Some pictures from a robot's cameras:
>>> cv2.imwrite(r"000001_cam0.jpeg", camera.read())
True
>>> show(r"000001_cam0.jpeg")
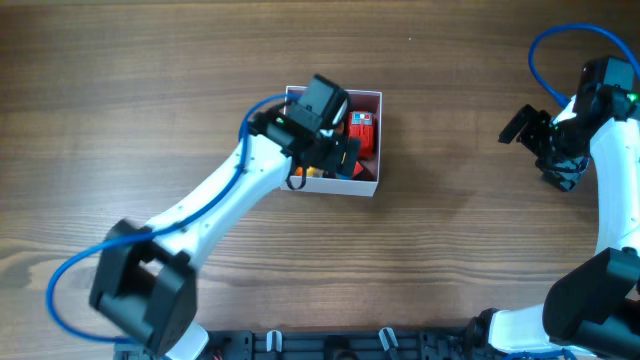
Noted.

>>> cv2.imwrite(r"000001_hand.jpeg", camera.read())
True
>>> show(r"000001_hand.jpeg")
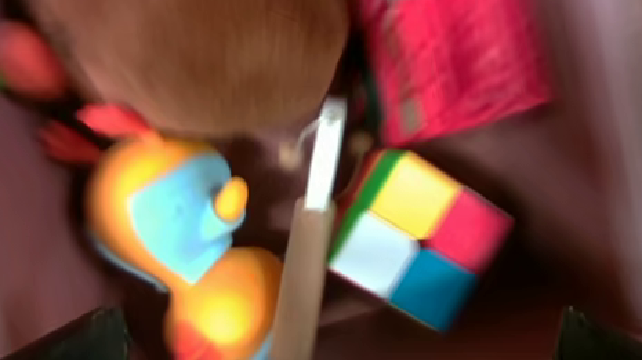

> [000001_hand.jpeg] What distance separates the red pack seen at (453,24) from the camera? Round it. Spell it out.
thirteen centimetres
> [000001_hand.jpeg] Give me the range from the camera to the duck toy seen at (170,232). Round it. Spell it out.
fifteen centimetres
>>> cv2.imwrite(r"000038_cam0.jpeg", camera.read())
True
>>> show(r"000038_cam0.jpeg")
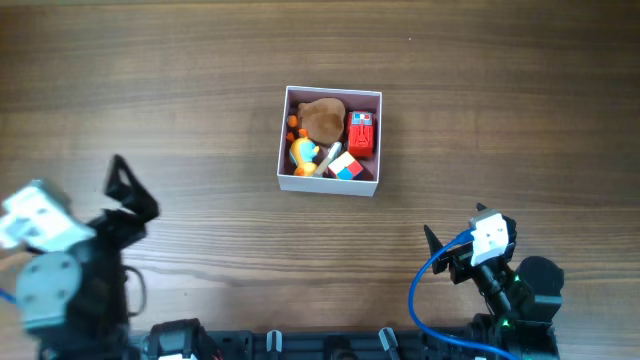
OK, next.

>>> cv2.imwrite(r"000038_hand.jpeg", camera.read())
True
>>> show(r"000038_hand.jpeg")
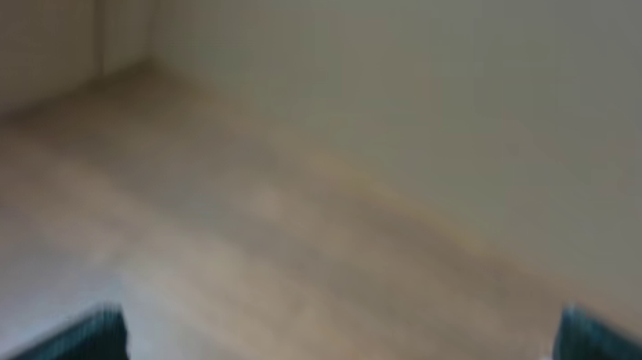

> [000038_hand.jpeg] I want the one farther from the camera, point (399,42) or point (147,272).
point (399,42)
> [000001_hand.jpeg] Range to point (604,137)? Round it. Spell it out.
thirteen centimetres
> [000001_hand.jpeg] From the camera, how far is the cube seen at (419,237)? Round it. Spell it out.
sixteen centimetres
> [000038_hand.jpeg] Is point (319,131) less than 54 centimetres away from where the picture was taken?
no
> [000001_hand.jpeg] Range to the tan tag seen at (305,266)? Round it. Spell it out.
sixteen centimetres
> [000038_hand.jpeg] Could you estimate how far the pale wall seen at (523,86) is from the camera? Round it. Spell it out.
fifty-eight centimetres
